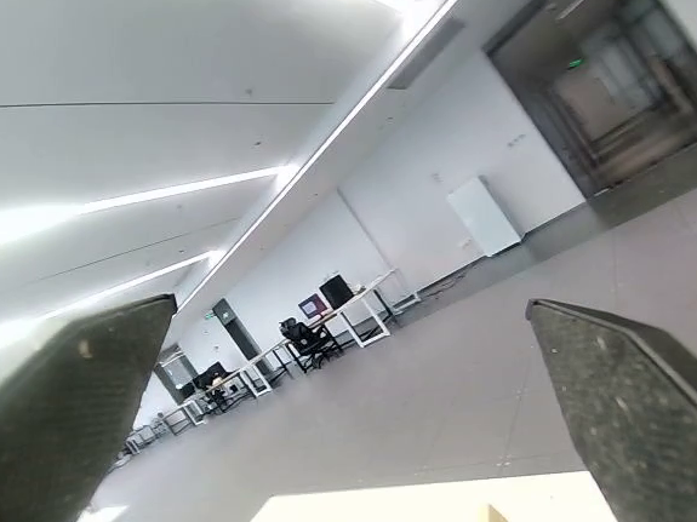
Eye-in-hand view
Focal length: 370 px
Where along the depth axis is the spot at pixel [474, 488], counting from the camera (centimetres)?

It's 46.8 centimetres away.

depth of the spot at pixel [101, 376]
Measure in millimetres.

Somewhere near 67 millimetres.

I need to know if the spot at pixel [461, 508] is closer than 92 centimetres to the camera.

yes

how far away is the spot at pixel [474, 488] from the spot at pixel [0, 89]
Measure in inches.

Straight line: 92.6 inches.

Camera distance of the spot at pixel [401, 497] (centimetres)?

Depth: 54.3 centimetres.

